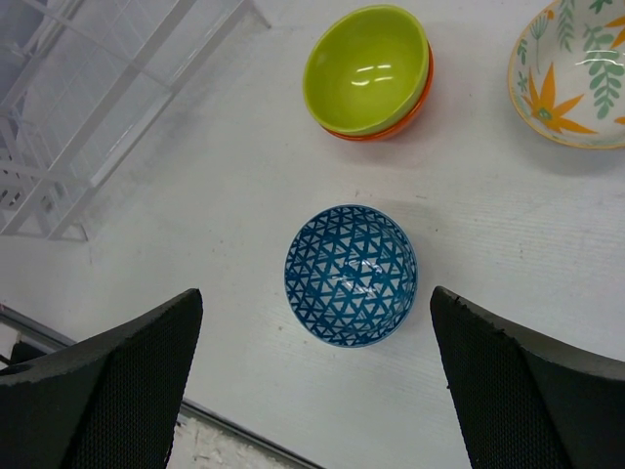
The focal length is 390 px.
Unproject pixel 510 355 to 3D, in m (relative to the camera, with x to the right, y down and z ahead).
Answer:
(0.044, 0.026, 0.088)

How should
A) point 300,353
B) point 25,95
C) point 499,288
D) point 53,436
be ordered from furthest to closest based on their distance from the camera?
1. point 25,95
2. point 300,353
3. point 499,288
4. point 53,436

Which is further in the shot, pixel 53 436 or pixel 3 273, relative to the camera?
pixel 3 273

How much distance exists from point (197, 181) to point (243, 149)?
7.3cm

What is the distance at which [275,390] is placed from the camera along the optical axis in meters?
0.395

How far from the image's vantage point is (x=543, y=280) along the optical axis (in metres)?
0.307

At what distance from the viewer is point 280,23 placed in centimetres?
44.1

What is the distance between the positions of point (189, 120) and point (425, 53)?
0.313m

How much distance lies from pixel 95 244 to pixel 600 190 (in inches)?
23.14

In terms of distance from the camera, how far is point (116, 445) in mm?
86

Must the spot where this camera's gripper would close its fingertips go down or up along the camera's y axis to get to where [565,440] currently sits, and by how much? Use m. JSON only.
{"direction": "down", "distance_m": 0.018}

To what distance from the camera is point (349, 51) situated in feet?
1.136

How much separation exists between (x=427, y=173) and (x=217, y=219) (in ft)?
0.795

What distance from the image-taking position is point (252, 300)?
0.418 meters

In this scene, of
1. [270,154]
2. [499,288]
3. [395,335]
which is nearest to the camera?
[499,288]

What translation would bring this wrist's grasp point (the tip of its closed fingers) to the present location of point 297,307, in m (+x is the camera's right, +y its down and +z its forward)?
(-0.019, 0.040, 0.182)

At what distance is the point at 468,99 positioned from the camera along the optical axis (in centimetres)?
34.6

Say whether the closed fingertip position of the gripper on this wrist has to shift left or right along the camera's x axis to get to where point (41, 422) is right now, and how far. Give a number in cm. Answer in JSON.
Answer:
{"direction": "left", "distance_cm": 4.5}

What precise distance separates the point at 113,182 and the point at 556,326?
54.8 cm

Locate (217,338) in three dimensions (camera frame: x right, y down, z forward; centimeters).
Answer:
(-11.6, 11.0, 43.3)

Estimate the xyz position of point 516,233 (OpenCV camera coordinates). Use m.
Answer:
(0.163, -0.006, 0.318)

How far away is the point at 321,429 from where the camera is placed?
1.216 ft

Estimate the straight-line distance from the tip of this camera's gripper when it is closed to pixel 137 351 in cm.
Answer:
7.0

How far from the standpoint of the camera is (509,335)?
0.094 m

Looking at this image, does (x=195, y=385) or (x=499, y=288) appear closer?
(x=499, y=288)

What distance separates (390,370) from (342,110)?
24.2cm

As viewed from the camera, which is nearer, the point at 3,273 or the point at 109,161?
the point at 109,161
